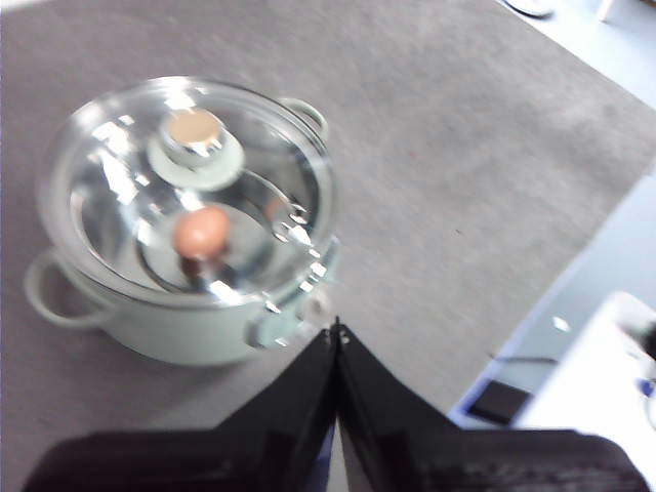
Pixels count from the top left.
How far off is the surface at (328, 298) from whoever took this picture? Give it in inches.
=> Around 20.3 inches.
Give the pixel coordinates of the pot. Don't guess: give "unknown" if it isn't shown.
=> (185, 306)
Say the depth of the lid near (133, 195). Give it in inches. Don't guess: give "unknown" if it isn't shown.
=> Around 17.1 inches.
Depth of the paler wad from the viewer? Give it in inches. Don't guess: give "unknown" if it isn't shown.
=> unknown
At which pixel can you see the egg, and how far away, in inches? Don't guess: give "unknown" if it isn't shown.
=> (202, 232), 16.5 inches
